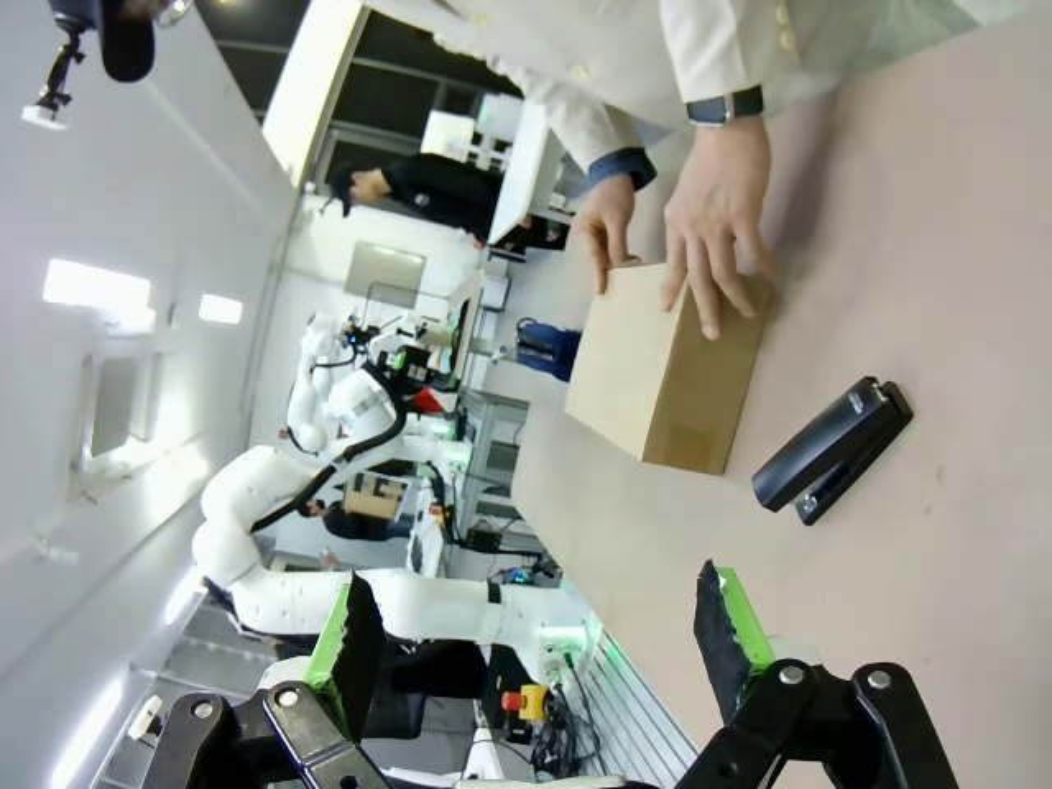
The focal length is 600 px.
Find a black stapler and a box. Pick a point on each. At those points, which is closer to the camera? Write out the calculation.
Black stapler: at (827, 456), depth ~ 35.1 cm
Box: at (659, 390), depth ~ 51.0 cm
Comparison: 35.1 < 51.0
Closer: black stapler
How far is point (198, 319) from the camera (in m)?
3.81
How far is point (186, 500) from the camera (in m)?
4.11
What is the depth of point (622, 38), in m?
0.54
